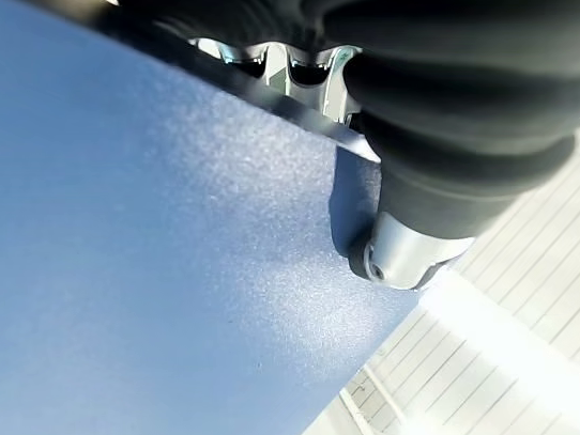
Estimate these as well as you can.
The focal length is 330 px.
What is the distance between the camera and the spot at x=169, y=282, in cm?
9.7cm or so.
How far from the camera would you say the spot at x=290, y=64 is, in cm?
Its depth is about 11.2cm.
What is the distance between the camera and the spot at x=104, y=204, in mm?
Maybe 77mm.
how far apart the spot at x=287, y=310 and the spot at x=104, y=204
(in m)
It's about 0.071m.
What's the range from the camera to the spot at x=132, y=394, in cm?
11.4cm, roughly.
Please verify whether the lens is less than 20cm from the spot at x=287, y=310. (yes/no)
yes
